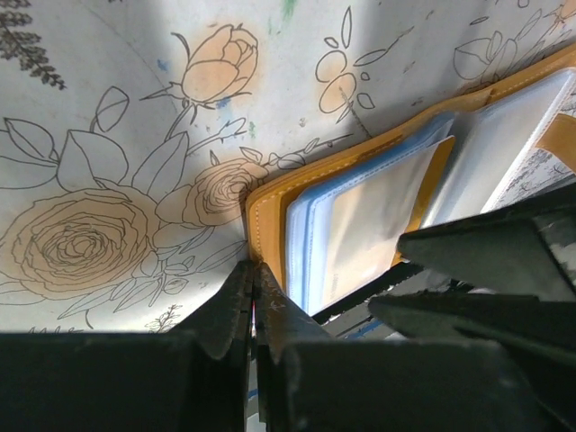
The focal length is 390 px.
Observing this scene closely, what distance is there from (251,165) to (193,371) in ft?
0.266

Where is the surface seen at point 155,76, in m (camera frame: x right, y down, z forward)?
(-0.027, -0.028, 0.077)

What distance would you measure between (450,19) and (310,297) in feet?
0.372

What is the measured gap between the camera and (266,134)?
106 mm

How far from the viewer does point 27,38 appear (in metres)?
0.060

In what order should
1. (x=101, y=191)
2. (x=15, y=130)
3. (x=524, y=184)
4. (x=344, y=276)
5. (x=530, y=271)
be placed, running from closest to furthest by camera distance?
(x=15, y=130)
(x=101, y=191)
(x=530, y=271)
(x=344, y=276)
(x=524, y=184)

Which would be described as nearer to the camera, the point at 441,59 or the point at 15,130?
the point at 15,130

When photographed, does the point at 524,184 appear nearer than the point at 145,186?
No

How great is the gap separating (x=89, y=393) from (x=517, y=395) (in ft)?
0.113

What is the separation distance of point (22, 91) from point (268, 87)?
0.053 metres

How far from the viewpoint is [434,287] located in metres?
0.319

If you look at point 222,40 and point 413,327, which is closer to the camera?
point 222,40

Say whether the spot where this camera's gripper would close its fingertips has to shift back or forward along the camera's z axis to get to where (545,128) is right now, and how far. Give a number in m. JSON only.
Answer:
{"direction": "forward", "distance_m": 0.043}

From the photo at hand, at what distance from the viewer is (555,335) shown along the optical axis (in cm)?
9.9

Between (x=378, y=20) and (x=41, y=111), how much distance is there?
0.266ft

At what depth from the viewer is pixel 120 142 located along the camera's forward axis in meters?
0.082

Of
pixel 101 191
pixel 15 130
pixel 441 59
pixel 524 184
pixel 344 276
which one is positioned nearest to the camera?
pixel 15 130

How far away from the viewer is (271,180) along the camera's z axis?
0.121 meters

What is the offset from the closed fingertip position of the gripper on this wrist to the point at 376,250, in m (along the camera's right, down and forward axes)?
(0.054, -0.005, 0.029)

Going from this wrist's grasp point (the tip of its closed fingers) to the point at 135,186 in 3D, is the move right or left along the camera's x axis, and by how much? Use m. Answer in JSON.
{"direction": "left", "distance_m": 0.024}

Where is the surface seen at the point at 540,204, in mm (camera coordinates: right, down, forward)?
(83, -4, 134)

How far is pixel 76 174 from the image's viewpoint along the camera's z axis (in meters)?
0.081

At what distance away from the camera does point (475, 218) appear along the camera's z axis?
0.492ft

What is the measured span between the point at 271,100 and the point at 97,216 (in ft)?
0.172

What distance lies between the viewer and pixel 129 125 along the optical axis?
0.265ft

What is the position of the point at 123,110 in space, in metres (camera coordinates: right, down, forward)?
(-0.034, -0.022, 0.078)

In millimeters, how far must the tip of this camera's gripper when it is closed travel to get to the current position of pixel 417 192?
72
